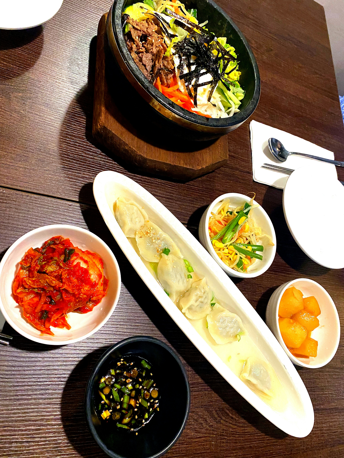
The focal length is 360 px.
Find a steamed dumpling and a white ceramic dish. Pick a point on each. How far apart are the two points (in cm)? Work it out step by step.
Steamed dumpling: at (173, 275), depth ≈ 38.0 cm
White ceramic dish: at (221, 290), depth ≈ 39.2 cm
Offset across the image ≈ 5.5 cm
Depth offset = 39.2 - 38.0 = 1.2 cm
Distance = sqrt(offset across the image^2 + depth offset^2) = sqrt(5.5^2 + 1.2^2) = 5.6 cm
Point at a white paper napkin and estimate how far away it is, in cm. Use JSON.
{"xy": [291, 161], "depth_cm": 55.9}
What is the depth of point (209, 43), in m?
0.452
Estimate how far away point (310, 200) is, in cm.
50.3
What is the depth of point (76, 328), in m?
0.350
